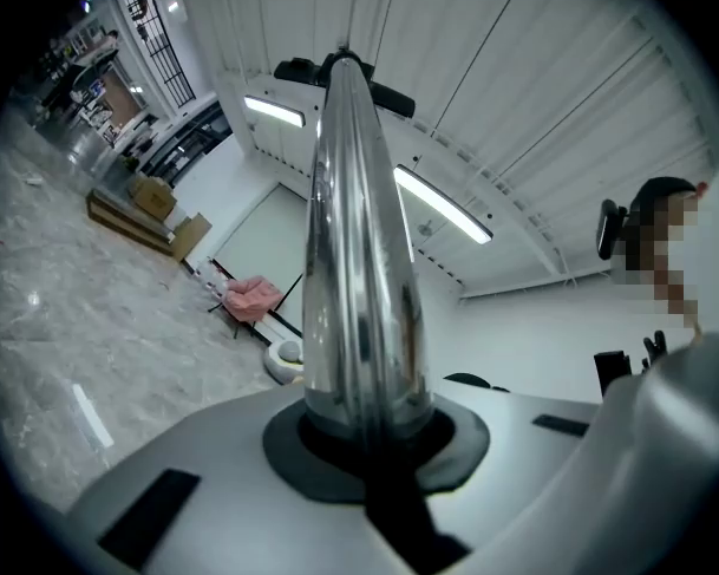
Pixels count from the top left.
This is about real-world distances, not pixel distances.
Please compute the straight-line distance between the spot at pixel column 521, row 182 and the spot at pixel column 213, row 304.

Roughly 415 cm.

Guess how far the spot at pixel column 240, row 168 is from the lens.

Roughly 313 cm.

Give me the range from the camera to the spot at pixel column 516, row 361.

Roughly 144 cm.

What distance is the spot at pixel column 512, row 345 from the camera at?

Roughly 161 cm.

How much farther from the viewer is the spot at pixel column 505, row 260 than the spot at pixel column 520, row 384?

Roughly 71 cm.

